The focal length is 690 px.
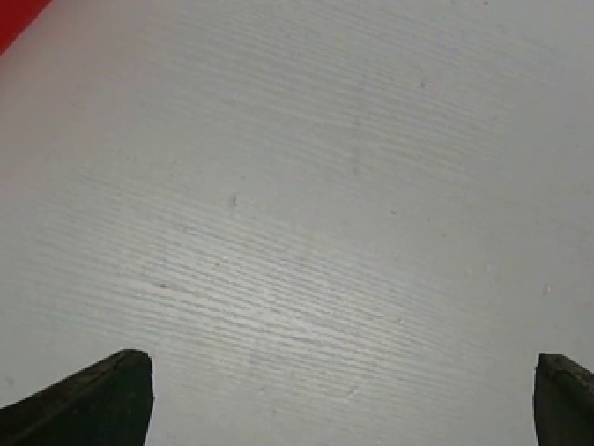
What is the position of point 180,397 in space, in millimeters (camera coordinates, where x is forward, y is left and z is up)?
(305, 51, -77)

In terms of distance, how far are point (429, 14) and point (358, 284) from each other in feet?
0.51

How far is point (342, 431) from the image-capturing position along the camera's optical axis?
1.025ft

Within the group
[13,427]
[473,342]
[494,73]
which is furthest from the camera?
[494,73]

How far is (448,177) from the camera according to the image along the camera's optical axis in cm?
35.8

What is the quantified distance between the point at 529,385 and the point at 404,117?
152 mm

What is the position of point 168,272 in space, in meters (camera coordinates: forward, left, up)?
(0.320, 0.058, -0.023)

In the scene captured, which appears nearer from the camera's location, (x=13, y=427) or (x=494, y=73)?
(x=13, y=427)

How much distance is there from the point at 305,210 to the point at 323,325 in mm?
56

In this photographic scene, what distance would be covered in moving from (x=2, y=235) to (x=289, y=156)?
134 millimetres

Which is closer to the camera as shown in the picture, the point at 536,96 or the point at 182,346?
the point at 182,346

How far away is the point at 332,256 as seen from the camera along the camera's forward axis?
1.100ft

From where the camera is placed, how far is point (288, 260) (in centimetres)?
33.1

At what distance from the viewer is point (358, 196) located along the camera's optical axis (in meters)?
0.35

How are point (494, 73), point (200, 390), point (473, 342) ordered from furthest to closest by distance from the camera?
point (494, 73) > point (473, 342) > point (200, 390)

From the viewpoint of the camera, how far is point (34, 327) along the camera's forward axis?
304 mm

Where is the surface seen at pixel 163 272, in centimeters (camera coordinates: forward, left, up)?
(32.0, 6.0, -2.3)

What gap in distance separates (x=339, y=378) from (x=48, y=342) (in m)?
0.13

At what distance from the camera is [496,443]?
1.058ft

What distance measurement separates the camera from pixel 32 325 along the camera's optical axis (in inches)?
11.98

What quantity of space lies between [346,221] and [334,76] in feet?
0.25

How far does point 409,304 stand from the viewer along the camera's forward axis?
33.5 centimetres
